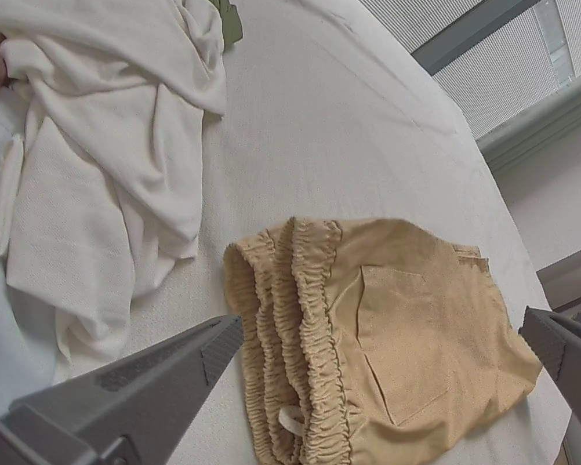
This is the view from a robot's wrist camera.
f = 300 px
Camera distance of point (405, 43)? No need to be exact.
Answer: approx. 1.16 m
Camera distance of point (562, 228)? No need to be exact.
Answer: approx. 1.41 m
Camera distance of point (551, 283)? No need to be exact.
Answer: approx. 1.86 m
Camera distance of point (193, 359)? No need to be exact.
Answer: approx. 0.08 m
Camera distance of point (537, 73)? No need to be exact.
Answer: approx. 1.11 m
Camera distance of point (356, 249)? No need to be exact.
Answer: approx. 0.21 m
